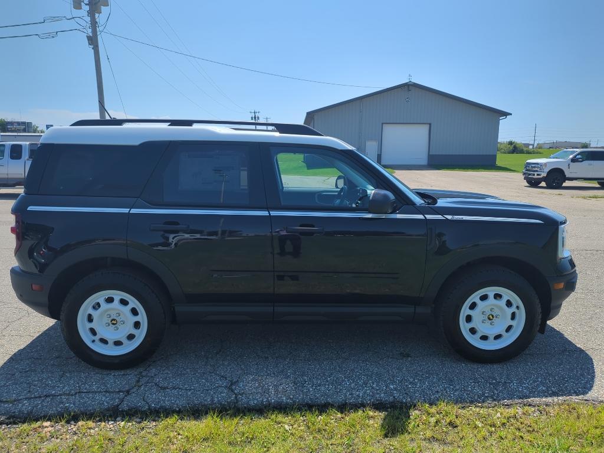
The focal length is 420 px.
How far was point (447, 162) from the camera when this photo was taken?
3594cm

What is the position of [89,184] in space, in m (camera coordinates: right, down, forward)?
(-1.74, -0.35, 3.44)

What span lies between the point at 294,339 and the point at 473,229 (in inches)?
76.5

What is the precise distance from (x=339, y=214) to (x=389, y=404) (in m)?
1.48

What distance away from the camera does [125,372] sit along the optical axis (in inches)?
137

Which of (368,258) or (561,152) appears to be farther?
(561,152)

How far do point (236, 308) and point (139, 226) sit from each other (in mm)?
1032

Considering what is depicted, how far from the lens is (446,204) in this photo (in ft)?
12.2

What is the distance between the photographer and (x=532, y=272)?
3637 millimetres

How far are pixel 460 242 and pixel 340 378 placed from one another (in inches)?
58.4

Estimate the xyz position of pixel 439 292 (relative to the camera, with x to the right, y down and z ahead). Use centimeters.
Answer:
(118, 57, 361)

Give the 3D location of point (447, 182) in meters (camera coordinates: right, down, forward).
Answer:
(7.90, -2.39, 22.83)

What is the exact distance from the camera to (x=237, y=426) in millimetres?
2734

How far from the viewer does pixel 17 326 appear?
4.31 m

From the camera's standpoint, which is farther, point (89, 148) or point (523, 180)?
point (523, 180)

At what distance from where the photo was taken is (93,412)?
2.90 meters

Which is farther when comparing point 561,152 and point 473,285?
point 561,152

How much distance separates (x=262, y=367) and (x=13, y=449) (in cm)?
173

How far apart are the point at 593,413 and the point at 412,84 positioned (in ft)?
113

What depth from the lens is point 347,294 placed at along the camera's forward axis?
138 inches

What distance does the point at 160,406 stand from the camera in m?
2.98
